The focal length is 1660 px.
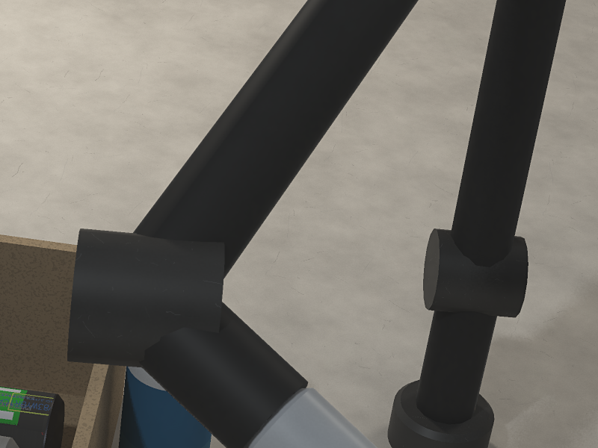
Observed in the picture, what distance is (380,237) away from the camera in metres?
1.379

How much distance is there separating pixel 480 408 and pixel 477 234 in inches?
6.02

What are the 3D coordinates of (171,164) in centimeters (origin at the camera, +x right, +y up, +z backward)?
(-11.0, 5.1, -143.7)

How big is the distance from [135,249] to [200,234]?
29 millimetres

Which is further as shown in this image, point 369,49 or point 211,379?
point 369,49

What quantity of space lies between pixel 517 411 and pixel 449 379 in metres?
0.119

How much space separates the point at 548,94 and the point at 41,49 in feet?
1.641

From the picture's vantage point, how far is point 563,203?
1469 mm

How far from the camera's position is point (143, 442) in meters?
1.023

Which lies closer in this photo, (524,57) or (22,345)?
(524,57)

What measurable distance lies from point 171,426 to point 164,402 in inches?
0.76

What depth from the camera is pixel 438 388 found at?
110.7 centimetres

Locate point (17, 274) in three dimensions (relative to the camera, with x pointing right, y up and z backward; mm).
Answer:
(-185, -33, -1094)

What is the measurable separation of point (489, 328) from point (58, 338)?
0.948 ft

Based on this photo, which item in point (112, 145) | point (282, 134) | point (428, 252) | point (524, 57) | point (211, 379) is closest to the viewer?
point (211, 379)

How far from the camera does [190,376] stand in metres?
0.641

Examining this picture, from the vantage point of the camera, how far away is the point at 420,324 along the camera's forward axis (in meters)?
1.278

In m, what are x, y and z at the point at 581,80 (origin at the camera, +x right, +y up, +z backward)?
(0.288, 0.147, -1.692)

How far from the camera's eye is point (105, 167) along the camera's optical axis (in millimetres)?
1418

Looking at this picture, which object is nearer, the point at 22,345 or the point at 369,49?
the point at 369,49

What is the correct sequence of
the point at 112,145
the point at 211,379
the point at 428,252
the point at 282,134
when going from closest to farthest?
the point at 211,379, the point at 282,134, the point at 428,252, the point at 112,145

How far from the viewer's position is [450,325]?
108.1 centimetres

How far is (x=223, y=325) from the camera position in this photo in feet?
2.121
